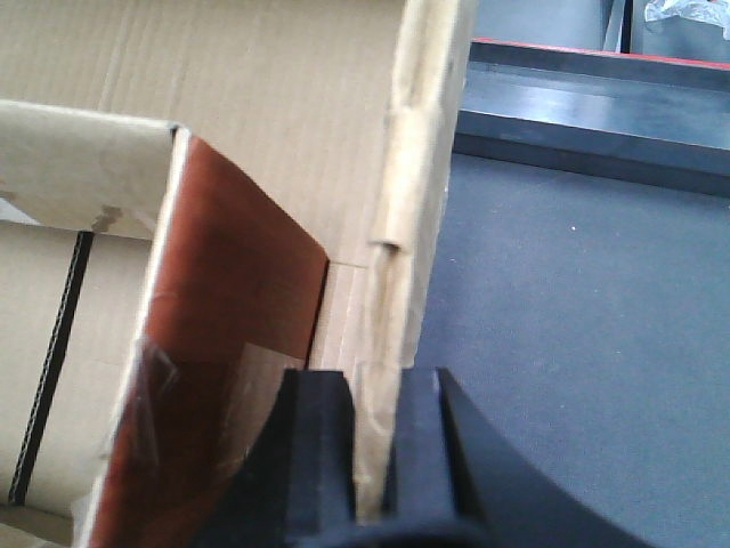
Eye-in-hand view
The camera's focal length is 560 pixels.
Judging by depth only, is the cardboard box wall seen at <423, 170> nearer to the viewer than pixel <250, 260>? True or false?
true
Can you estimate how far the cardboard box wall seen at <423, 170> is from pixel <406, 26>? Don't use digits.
three centimetres
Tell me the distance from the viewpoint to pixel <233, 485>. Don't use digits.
eight centimetres
